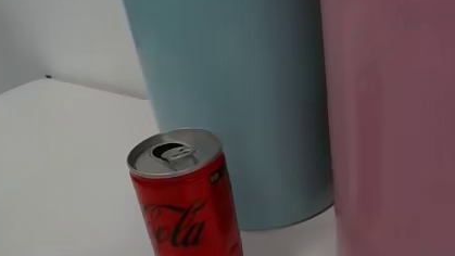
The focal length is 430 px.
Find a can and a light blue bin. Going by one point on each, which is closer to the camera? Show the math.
Can: at (187, 219), depth ≈ 22.0 cm
Light blue bin: at (227, 39), depth ≈ 24.5 cm
Depths: 22.0 < 24.5
Closer: can
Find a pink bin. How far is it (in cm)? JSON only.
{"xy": [396, 61], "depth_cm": 15.7}
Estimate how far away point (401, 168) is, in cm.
17.8
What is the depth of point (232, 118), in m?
0.273
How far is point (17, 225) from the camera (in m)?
0.394
